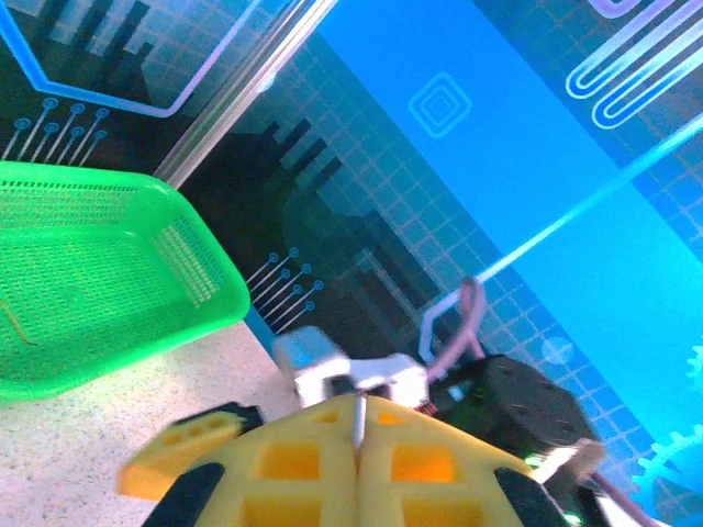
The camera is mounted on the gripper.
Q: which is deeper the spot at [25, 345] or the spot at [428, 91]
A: the spot at [428, 91]
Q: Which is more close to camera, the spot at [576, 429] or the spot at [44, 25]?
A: the spot at [576, 429]
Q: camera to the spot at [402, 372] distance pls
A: approximately 7.5 inches
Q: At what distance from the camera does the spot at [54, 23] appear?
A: approximately 18.1 inches
